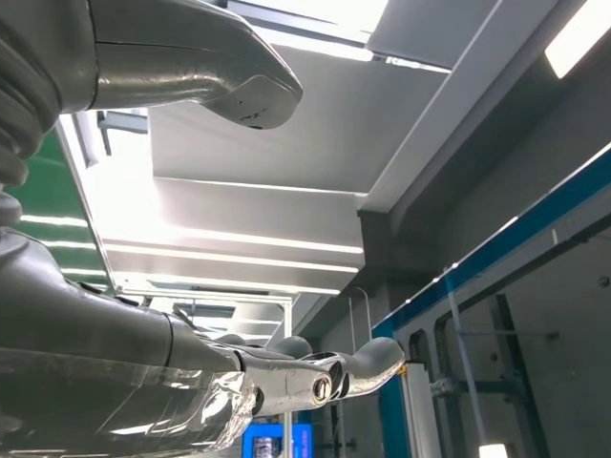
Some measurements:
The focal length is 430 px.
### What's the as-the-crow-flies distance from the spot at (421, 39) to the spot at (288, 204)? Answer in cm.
That's roughly 254.0 centimetres.

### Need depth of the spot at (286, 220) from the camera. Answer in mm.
The depth is 5165 millimetres.

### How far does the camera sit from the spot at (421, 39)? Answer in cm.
The depth is 325.0 centimetres.

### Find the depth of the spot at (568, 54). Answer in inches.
Around 70.8 inches.

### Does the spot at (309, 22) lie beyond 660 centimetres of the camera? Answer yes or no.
no

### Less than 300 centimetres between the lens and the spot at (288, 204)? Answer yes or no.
no

